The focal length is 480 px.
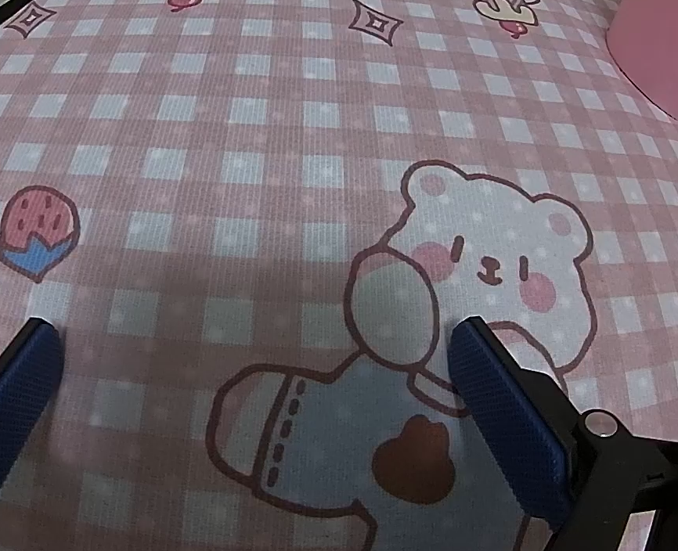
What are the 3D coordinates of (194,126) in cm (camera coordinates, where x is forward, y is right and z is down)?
(14.2, -4.5, -4.7)

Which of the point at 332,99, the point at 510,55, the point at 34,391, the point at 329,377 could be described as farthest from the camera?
the point at 510,55

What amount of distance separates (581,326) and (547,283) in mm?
17

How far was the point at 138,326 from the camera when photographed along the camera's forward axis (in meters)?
0.11

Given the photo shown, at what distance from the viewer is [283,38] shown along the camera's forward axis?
16.8 centimetres

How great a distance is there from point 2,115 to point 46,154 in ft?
0.10

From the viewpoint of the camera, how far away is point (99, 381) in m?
0.10

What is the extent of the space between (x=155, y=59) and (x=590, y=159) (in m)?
0.17

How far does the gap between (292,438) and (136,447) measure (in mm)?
35

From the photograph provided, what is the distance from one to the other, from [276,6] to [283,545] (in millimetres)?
191

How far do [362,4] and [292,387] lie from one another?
0.533ft

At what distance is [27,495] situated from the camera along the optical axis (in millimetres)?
87

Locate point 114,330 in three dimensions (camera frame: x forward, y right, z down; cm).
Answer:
(11.0, -5.4, 1.5)

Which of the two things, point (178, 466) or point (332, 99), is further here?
point (332, 99)

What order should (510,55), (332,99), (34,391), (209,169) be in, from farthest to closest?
(510,55), (332,99), (209,169), (34,391)

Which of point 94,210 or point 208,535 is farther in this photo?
point 94,210

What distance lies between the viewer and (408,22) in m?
0.18

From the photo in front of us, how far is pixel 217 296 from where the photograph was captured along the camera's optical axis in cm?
11.9

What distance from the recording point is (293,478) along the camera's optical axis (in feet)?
0.34

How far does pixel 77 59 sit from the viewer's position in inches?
5.90

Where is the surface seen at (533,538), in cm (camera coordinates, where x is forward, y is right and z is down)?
(10.1, 5.0, 6.7)

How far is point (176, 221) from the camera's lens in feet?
0.41

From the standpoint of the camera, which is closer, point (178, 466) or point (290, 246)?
point (178, 466)
